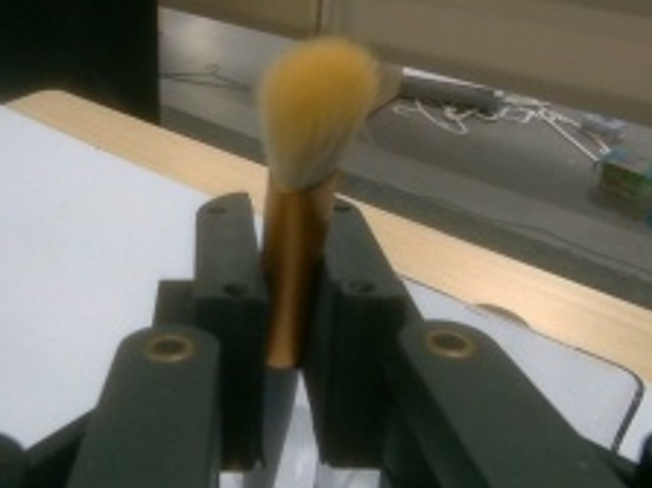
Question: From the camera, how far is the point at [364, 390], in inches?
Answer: 3.2 inches

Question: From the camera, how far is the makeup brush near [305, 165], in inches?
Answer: 3.2 inches

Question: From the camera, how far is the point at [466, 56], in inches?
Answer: 65.4 inches

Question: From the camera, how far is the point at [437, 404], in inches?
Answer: 2.5 inches

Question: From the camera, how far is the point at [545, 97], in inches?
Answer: 63.6 inches

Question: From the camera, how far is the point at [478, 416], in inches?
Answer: 2.4 inches

